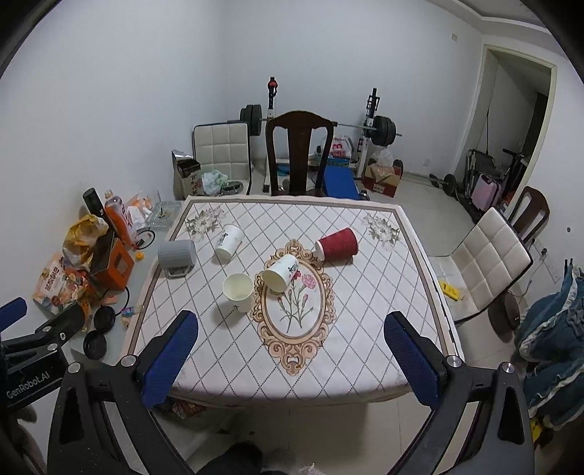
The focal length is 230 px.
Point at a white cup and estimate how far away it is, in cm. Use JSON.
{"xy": [278, 276], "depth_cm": 54.5}
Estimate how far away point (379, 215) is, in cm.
83.3
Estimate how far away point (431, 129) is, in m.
2.083
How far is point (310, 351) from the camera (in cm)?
47.8
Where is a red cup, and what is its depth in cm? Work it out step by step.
Pixel: (341, 244)
Opposite edges: (331, 235), (340, 259)
Size in the image = √((340 - 331)² + (259 - 235)²) = 26 px
Real size ≈ 7.5 cm
Distance = focal length × real size / size in the image = 230 × 7.5 / 26 = 66.3 cm
